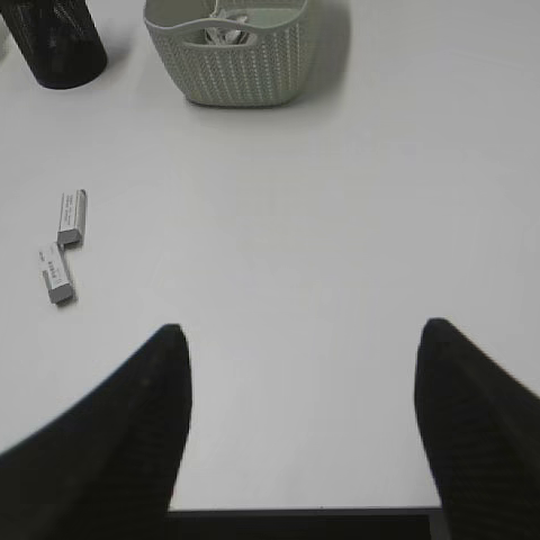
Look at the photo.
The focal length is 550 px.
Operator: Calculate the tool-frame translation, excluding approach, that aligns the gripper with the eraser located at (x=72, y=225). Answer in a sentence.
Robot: To line the gripper up with the eraser located at (x=72, y=225) in its own frame, it should move 17.9 cm left and 9.2 cm down.
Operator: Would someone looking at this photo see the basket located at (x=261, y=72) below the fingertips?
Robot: No.
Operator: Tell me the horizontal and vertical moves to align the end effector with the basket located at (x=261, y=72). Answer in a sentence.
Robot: Move the gripper 3.1 cm left and 1.3 cm up.
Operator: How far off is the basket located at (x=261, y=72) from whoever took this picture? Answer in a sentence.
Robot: The depth is 49.0 cm.
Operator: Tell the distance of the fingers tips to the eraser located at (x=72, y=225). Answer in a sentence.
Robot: It measures 37.3 cm.
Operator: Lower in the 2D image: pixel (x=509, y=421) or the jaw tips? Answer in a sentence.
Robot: Pixel (x=509, y=421) is lower in the 2D image.
